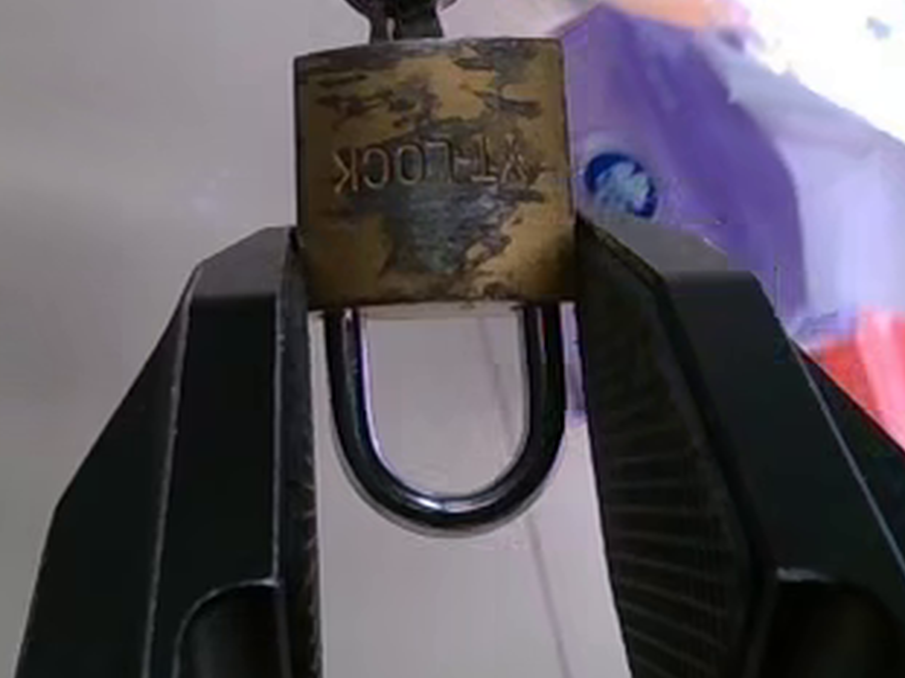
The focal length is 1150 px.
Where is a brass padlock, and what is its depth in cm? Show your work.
Location: (435, 187)
Edge pixels: (299, 176), (569, 168)
Size in the image = sqrt((569 - 299)^2 + (176 - 168)^2) = 270 px
True size: about 2.3 cm
Depth = focal length * true size / size in the image = 1150 * 2.3 / 270 = 9.8 cm
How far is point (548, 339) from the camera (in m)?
0.100
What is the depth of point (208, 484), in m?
0.067
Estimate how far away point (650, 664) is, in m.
0.076
